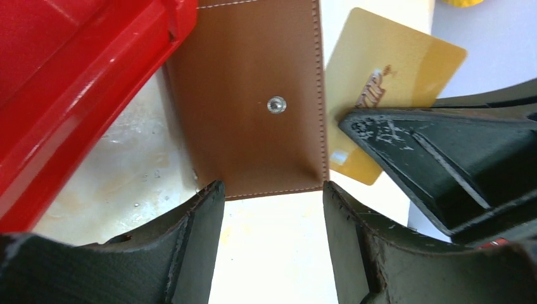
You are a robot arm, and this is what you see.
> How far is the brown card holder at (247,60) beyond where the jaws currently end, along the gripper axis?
Roughly 3.3 cm.
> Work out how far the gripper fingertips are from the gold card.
Roughly 8.4 cm.
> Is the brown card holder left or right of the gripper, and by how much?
Left: 1.2 cm.
